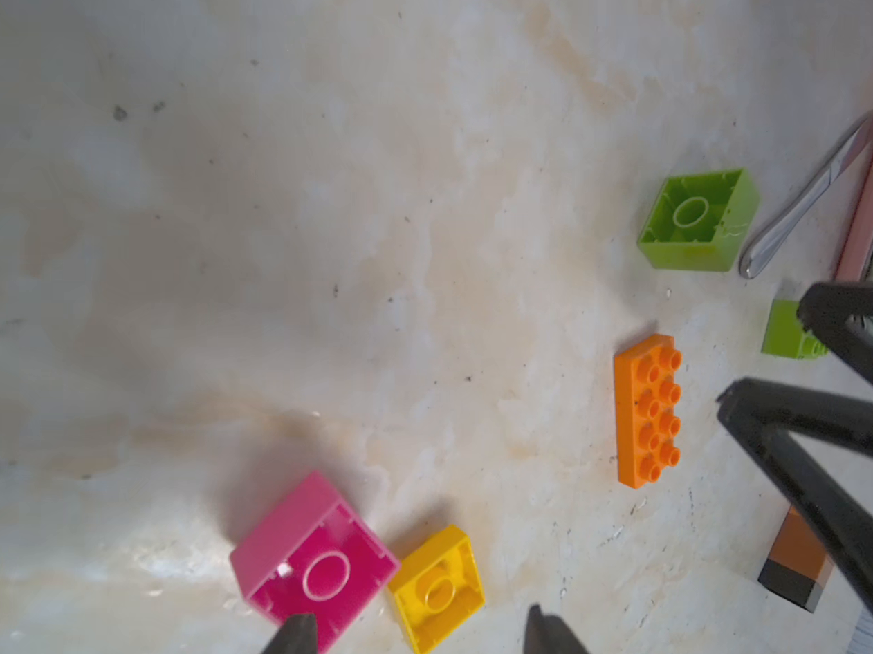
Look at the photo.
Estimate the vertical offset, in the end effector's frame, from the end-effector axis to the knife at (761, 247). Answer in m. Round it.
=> up: 0.03
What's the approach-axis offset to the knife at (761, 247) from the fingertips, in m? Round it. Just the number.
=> 0.19
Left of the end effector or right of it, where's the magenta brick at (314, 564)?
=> left
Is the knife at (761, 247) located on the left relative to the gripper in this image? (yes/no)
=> no
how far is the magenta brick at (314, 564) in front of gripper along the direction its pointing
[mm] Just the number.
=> 24
